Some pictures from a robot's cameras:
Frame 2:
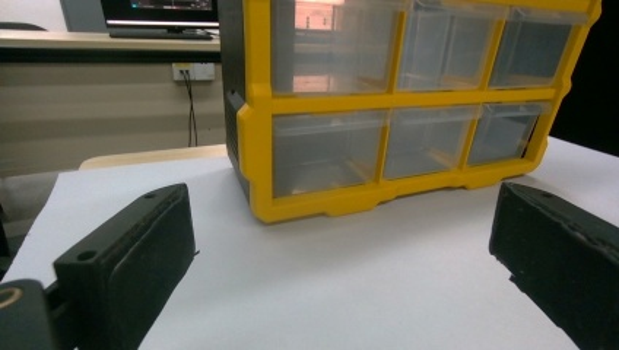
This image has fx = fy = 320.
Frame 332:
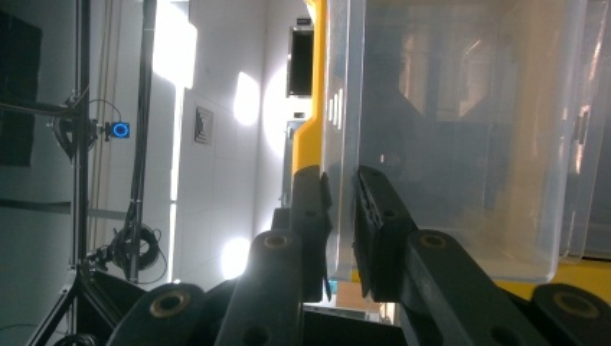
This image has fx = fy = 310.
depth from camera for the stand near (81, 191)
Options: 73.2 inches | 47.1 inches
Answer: 47.1 inches
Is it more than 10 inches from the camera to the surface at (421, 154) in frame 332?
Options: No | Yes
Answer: No
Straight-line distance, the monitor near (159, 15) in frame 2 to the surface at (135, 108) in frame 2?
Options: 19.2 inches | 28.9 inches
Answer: 19.2 inches
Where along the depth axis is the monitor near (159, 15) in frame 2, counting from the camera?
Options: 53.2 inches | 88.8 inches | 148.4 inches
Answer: 53.2 inches
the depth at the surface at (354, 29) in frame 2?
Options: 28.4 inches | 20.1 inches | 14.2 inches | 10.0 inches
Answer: 10.0 inches
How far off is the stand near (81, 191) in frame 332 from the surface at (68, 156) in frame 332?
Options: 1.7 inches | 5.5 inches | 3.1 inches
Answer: 5.5 inches
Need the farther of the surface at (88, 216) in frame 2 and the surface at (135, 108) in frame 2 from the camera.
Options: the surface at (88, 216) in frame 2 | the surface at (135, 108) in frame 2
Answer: the surface at (135, 108) in frame 2
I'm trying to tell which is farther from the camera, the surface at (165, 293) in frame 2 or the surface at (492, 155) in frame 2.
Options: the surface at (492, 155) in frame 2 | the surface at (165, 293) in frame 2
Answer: the surface at (492, 155) in frame 2
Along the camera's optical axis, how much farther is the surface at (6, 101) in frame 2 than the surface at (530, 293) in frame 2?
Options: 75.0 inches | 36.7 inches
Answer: 36.7 inches
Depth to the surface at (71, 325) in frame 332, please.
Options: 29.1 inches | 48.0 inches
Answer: 48.0 inches
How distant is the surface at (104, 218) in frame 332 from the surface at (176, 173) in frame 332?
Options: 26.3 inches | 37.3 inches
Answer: 37.3 inches
